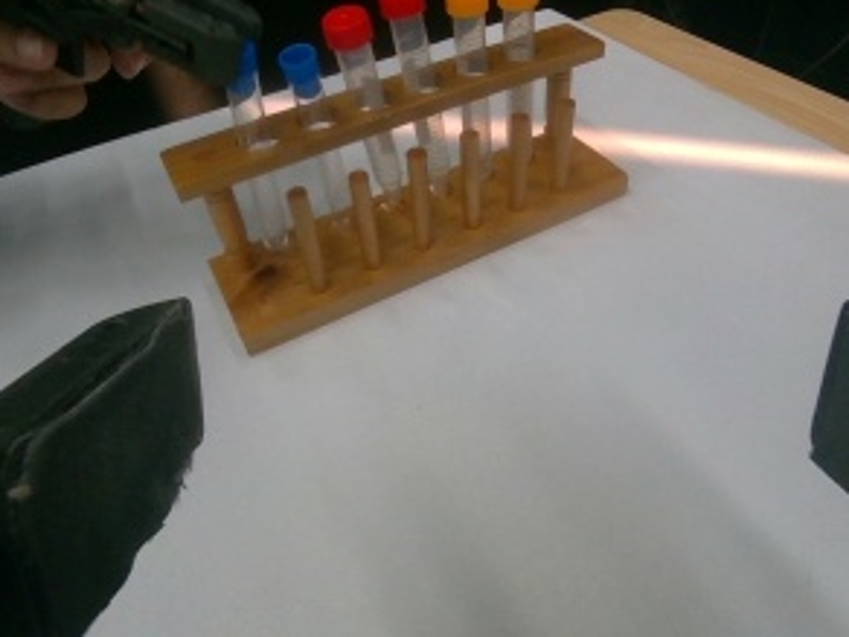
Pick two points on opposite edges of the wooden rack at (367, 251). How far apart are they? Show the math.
Physical span ≈ 19.6 cm
Opposite edges: (225, 246), (573, 106)
Apparent span = √((573 − 225)² + (246 − 106)²) = 375 px
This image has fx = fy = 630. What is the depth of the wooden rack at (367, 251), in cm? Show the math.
Distance from the camera = focal length × physical span / apparent span = 630 × 19.6 / 375 = 32.9 cm
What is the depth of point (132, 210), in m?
0.411
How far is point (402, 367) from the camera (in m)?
0.303
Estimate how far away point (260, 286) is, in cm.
32.8
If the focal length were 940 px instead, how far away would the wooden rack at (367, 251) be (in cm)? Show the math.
Distance from the camera = focal length × physical span / apparent span = 940 × 19.6 / 375 = 49.1 cm
